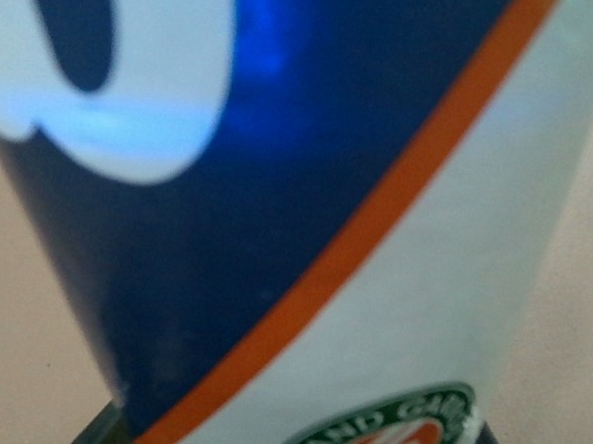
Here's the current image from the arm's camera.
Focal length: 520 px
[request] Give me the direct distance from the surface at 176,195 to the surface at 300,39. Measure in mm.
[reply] Around 34 mm
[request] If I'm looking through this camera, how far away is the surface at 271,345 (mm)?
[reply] Around 92 mm
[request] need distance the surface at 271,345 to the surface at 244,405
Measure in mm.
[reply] Around 14 mm
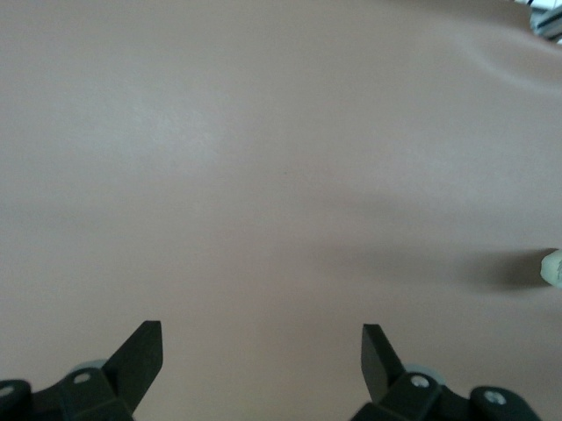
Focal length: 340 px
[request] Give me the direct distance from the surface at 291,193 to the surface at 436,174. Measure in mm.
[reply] Around 265 mm
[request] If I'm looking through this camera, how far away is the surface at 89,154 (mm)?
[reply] Around 586 mm
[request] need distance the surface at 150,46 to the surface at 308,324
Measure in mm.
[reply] Around 567 mm
